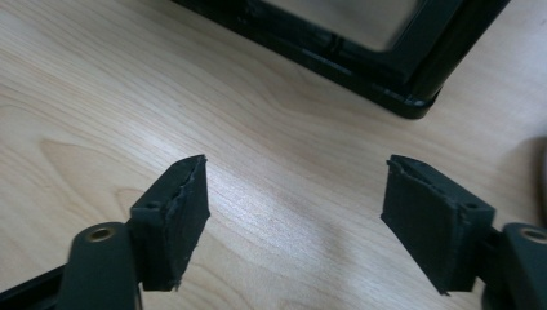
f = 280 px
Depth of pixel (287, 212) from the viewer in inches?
5.6 inches
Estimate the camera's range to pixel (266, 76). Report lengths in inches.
7.3 inches
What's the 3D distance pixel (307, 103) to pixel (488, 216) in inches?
4.9 inches
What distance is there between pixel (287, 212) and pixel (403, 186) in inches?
2.6 inches
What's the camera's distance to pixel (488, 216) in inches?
2.5 inches
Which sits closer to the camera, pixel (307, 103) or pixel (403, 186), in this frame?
pixel (403, 186)
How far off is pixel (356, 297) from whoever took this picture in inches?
4.9 inches
